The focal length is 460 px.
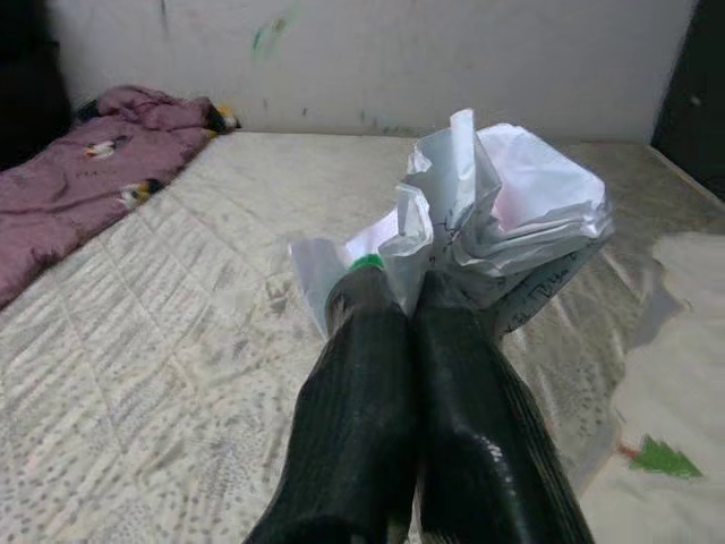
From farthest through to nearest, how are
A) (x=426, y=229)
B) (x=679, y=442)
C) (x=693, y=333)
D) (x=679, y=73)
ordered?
(x=679, y=73) → (x=693, y=333) → (x=679, y=442) → (x=426, y=229)

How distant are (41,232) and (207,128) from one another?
613 millimetres

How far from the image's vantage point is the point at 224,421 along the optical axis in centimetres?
53.7

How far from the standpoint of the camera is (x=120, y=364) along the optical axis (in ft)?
2.021

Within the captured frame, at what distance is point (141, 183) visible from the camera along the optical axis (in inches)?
41.07

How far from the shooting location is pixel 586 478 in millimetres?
482

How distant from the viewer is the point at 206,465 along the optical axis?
49.0 centimetres

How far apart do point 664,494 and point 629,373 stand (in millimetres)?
159

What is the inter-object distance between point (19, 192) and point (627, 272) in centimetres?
123.4

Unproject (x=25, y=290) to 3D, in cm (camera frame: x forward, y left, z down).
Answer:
(76.1, 55.8, 3.5)

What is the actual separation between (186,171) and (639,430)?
1.096 metres

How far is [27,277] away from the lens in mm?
776

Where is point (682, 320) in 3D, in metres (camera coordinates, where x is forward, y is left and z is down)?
(0.505, -0.353, 0.056)

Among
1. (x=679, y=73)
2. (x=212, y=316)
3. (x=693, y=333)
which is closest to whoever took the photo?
(x=693, y=333)

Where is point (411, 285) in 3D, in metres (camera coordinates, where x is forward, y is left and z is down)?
(0.080, -0.009, 0.003)

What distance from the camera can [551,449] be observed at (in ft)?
0.206

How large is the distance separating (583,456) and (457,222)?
506 millimetres

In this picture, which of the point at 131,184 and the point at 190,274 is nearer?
the point at 190,274

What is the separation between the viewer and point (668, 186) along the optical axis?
40.88 inches

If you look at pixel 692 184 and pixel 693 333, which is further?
pixel 692 184

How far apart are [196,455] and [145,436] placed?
70 millimetres

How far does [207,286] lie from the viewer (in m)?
0.758
